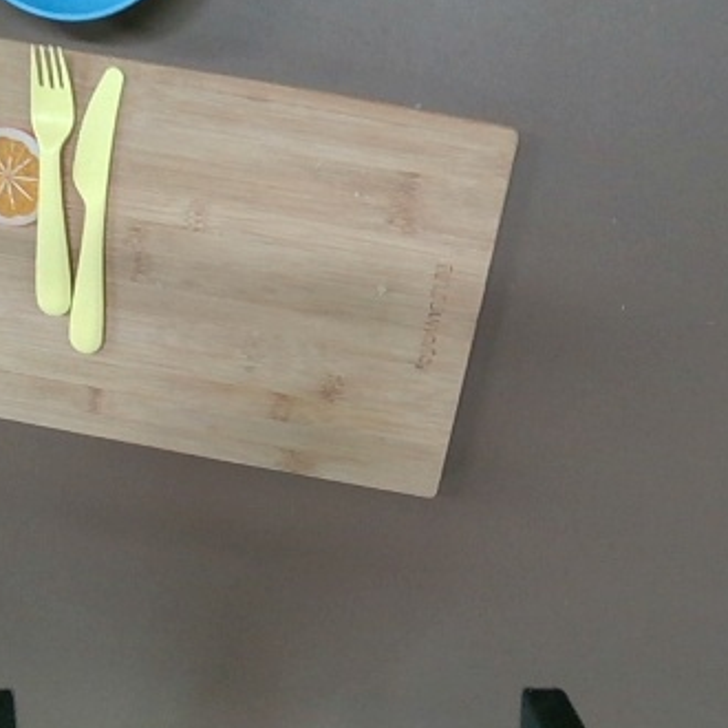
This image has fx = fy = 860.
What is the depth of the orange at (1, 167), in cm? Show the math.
Real span ≈ 5.5 cm
Edges: (1, 129), (1, 221)
Span in the image = 221 - 129 = 92 px
Depth = focal length × real span / span in the image = 860 × 5.5 / 92 = 51.4 cm
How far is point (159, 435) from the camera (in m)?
0.564
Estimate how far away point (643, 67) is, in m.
0.481
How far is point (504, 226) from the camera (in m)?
0.515
